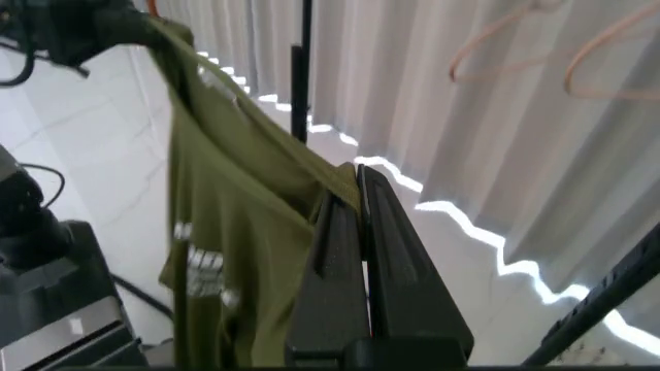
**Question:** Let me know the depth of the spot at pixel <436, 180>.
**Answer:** Approximately 4.5 feet

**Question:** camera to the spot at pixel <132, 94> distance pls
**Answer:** Approximately 6.9 feet

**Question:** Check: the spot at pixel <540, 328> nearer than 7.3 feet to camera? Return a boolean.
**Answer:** True

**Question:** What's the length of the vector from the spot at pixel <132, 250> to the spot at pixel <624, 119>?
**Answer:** Approximately 5.1 feet

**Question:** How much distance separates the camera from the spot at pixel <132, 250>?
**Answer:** Approximately 3.9 feet

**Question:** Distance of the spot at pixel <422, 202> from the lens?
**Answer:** Approximately 4.7 feet

